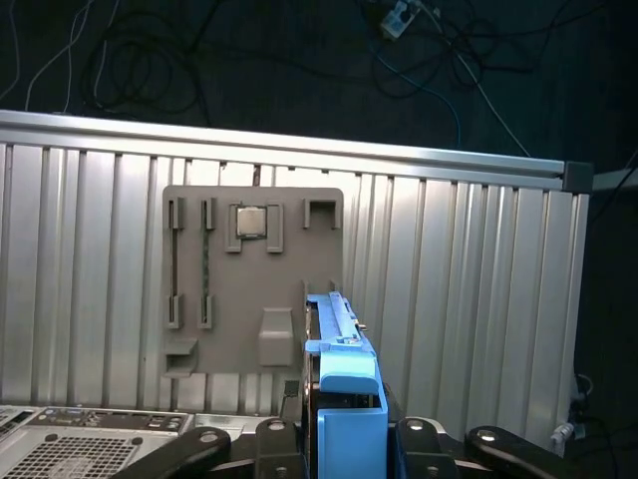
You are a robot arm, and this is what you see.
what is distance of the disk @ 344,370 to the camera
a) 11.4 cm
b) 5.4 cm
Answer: a
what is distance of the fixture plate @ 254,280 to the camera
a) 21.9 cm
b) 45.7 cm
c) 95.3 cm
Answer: b
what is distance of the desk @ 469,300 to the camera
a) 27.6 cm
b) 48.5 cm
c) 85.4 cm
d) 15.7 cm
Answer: b
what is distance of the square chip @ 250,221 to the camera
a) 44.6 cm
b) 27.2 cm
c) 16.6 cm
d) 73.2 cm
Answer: a
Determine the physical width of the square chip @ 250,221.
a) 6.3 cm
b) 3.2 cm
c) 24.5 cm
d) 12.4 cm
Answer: b
